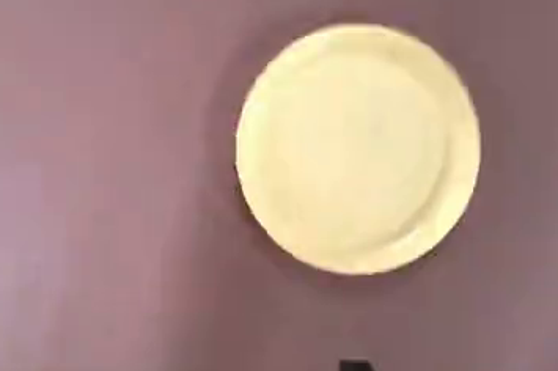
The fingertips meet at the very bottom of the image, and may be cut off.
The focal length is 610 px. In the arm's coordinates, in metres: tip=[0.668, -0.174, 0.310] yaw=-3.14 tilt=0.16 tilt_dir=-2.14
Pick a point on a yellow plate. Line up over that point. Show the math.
Yellow plate: pixel (357, 129)
Where the gripper would land: (155, 239)
Offset right in the picture ≈ 0.156 m
Offset up in the picture ≈ 0.085 m
Picture right, in the arm's axes = (cos(yaw), sin(yaw)) = (cos(-3.14), sin(-3.14)) = (-1.000, -0.002)
Picture up, in the arm's axes = (-sin(yaw), cos(yaw)) = (0.002, -1.000)
Move = offset right × picture right + offset up × picture up = 0.156 × (-1.000, -0.002) + 0.085 × (0.002, -1.000) = (-0.156, -0.085) m
Target = tip + move = (0.668, -0.174) + (-0.156, -0.085) = (0.512, -0.259) m
Distance to move = √((-0.156)² + (-0.085)²) = 0.178 m
Lined up before moving (within 0.02 m)? 0.178 ≥ 0.02, so no
